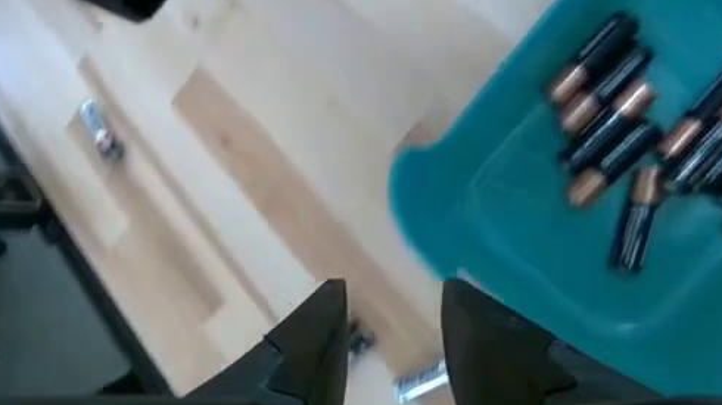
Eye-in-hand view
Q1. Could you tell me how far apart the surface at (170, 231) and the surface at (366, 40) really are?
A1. 0.192m

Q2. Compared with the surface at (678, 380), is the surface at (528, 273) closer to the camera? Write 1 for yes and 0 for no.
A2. 0

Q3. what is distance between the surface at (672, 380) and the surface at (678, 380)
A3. 0.002m

